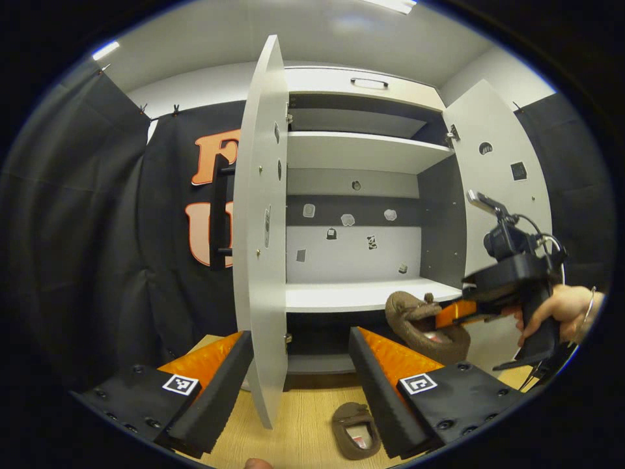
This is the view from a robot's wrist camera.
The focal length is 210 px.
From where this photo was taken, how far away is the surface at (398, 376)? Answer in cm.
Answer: 7.5 cm
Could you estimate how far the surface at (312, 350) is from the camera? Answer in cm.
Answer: 49.5 cm
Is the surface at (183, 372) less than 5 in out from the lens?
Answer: yes
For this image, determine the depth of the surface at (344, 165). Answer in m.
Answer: 0.665 m
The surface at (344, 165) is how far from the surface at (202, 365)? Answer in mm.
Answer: 701 mm
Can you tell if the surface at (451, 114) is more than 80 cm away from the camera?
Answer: no
